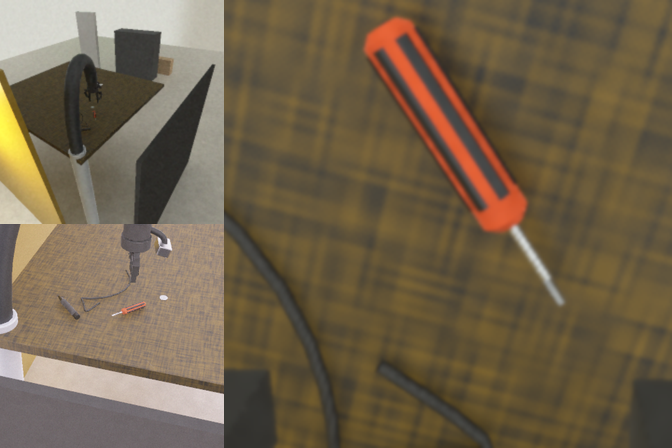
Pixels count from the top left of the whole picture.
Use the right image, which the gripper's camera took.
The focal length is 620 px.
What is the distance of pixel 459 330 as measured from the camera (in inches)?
8.60

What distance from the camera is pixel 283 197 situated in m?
0.207

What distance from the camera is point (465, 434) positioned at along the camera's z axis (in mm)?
235

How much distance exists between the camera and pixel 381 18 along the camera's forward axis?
0.589 ft

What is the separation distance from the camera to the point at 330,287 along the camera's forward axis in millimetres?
218
